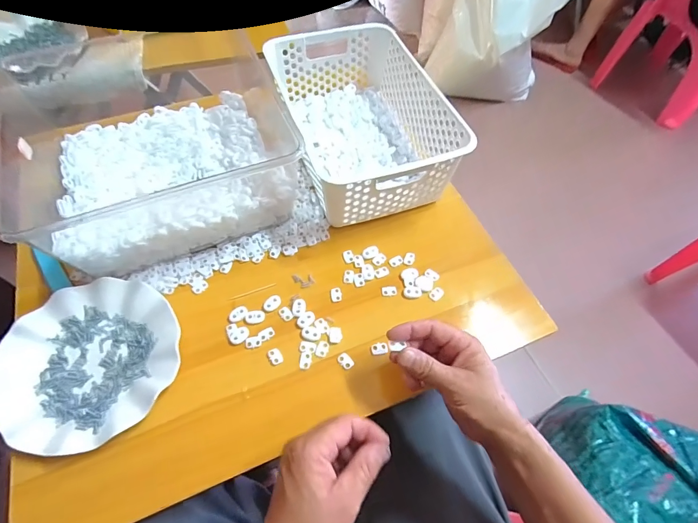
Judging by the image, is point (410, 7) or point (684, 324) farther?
point (410, 7)

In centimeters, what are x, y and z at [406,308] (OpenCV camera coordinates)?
(7.1, 5.9, 46.9)

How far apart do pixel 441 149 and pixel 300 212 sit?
21.9 centimetres

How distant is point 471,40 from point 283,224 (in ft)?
3.866

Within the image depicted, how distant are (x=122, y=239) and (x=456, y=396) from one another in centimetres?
39.2

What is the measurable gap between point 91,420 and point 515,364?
878 mm

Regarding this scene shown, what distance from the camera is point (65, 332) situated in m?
0.431

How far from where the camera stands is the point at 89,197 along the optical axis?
0.473 meters

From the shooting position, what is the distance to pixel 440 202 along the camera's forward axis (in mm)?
544

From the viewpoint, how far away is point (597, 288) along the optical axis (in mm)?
1604

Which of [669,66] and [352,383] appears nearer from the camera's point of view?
[352,383]

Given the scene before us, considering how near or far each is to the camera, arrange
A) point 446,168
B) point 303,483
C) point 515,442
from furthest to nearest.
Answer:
point 446,168
point 515,442
point 303,483

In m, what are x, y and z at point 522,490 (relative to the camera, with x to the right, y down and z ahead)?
(0.153, 0.203, 0.333)

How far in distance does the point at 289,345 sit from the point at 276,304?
5.5 centimetres

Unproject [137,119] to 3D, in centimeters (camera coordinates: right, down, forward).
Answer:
(-31.8, -21.3, 56.5)

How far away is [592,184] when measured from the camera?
1.552 metres

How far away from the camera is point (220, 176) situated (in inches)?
20.07

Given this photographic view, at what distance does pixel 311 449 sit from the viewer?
299mm

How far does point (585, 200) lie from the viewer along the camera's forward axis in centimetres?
158.8

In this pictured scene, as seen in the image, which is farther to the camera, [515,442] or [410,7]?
[410,7]

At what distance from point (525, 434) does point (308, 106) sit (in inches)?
22.07

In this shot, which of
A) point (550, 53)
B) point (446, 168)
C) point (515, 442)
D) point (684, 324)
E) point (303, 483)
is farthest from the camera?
point (550, 53)

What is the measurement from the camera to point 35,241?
14.33 inches
